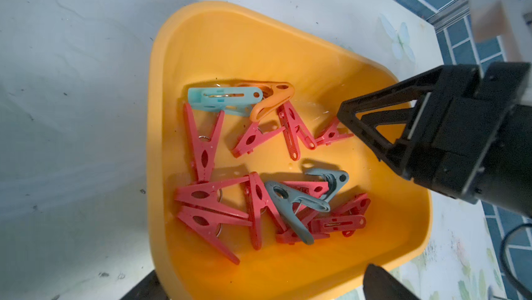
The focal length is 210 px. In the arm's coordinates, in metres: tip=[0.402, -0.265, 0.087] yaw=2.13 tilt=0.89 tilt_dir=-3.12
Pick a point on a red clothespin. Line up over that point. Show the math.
Red clothespin: pixel (203, 149)
Where the gripper would land: (219, 249)
Offset right in the image ~ -0.017 m
Offset up in the image ~ 0.066 m
Image right, in the arm's axes = (cos(yaw), sin(yaw)) = (cos(2.13), sin(2.13)) = (-0.531, 0.848)
Image up, in the arm's axes = (-sin(yaw), cos(yaw)) = (-0.848, -0.531)
Move = offset right * image right + offset up * image up = -0.017 * (-0.531, 0.848) + 0.066 * (-0.848, -0.531) = (-0.047, -0.049) m
New position = tip + move = (0.402, -0.265) + (-0.047, -0.049) = (0.355, -0.314) m
Distance to move = sqrt((-0.047)**2 + (-0.049)**2) = 0.068 m
Lined up to begin with (within 0.02 m)? 0.068 >= 0.02, so no
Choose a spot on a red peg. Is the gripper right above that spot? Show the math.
Red peg: pixel (201, 220)
Where the gripper would land: (219, 249)
Offset right in the image ~ -0.013 m
Offset up in the image ~ 0.019 m
Image right, in the arm's axes = (cos(yaw), sin(yaw)) = (cos(2.13), sin(2.13)) = (-0.531, 0.848)
Image up, in the arm's axes = (-sin(yaw), cos(yaw)) = (-0.848, -0.531)
Move = offset right * image right + offset up * image up = -0.013 * (-0.531, 0.848) + 0.019 * (-0.848, -0.531) = (-0.009, -0.021) m
New position = tip + move = (0.402, -0.265) + (-0.009, -0.021) = (0.393, -0.286) m
Distance to move = sqrt((-0.009)**2 + (-0.021)**2) = 0.023 m
Lined up (within 0.02 m)? 0.023 >= 0.02, so no
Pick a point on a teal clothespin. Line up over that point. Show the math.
Teal clothespin: pixel (232, 101)
Where the gripper would land: (219, 249)
Offset right in the image ~ 0.001 m
Offset up in the image ~ 0.104 m
Image right, in the arm's axes = (cos(yaw), sin(yaw)) = (cos(2.13), sin(2.13)) = (-0.531, 0.848)
Image up, in the arm's axes = (-sin(yaw), cos(yaw)) = (-0.848, -0.531)
Move = offset right * image right + offset up * image up = 0.001 * (-0.531, 0.848) + 0.104 * (-0.848, -0.531) = (-0.089, -0.054) m
New position = tip + move = (0.402, -0.265) + (-0.089, -0.054) = (0.313, -0.319) m
Distance to move = sqrt((-0.089)**2 + (-0.054)**2) = 0.104 m
Lined up to begin with (within 0.02 m)? 0.104 >= 0.02, so no
